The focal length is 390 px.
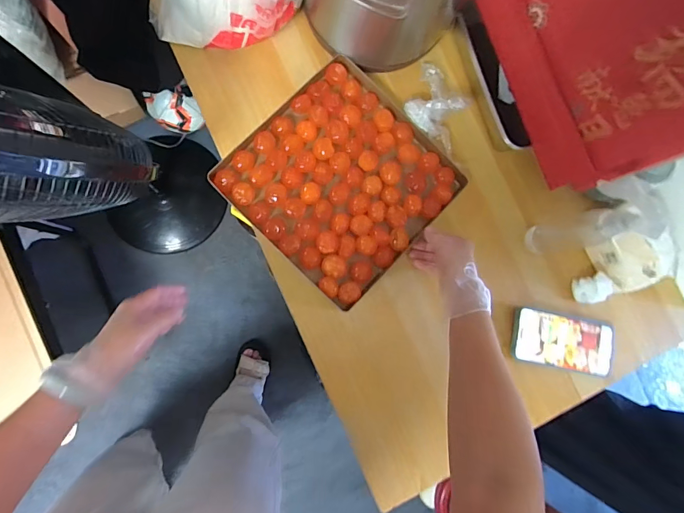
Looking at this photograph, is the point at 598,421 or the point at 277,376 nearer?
the point at 598,421

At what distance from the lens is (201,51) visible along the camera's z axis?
58.5cm

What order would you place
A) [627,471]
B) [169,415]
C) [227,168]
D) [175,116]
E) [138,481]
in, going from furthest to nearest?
[169,415]
[175,116]
[138,481]
[627,471]
[227,168]

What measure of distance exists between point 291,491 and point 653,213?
1.306 meters

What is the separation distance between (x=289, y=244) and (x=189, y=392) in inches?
36.29

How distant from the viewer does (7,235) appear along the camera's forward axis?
0.795 metres

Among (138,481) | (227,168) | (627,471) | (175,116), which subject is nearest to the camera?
(227,168)

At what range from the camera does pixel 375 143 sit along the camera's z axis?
23.57 inches

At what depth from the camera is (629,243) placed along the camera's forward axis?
0.609m

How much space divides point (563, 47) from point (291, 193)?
0.409 meters

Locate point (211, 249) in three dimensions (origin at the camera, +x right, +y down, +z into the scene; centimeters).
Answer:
(-45.0, -2.5, 130.5)

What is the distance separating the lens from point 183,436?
1206 millimetres

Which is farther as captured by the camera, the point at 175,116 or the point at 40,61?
the point at 175,116

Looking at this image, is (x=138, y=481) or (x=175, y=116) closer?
(x=138, y=481)

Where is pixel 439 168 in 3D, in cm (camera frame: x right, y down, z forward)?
(15.2, -13.8, 62.0)

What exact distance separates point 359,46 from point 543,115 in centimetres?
28.9

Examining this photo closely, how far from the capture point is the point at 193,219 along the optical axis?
1295mm

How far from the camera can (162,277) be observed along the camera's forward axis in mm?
1254

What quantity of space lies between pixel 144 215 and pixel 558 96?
1.178 m

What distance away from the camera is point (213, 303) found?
4.208 ft

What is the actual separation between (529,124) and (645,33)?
0.165 m

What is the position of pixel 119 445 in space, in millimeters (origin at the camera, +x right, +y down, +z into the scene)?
(-601, 511, 1014)

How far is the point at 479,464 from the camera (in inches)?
13.74
